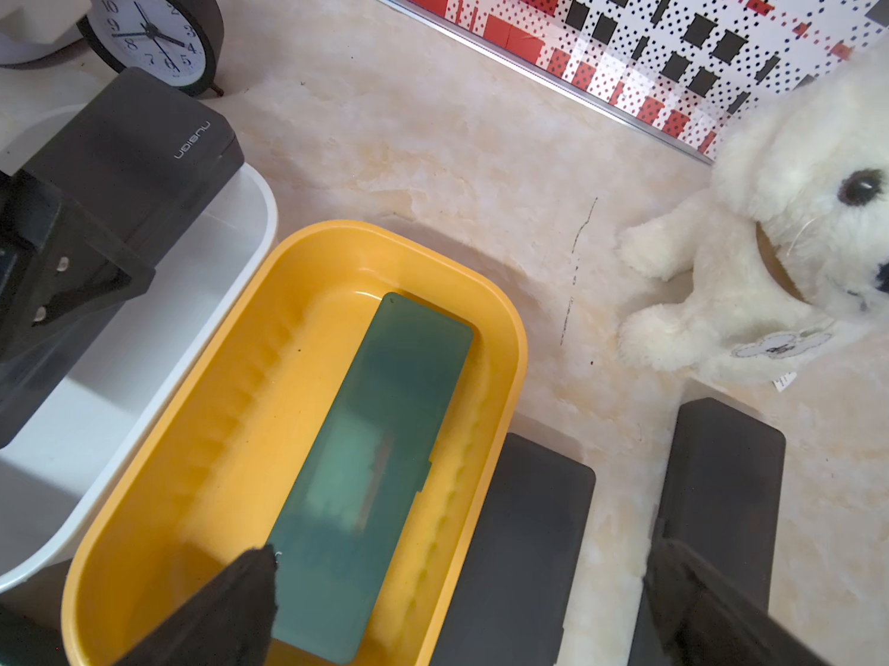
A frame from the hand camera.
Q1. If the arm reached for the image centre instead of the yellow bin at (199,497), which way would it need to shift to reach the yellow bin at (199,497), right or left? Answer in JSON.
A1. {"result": "left"}

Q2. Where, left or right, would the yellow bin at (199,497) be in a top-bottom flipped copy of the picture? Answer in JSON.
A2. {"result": "left"}

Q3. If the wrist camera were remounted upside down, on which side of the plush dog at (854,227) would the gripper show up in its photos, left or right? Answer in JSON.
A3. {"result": "right"}

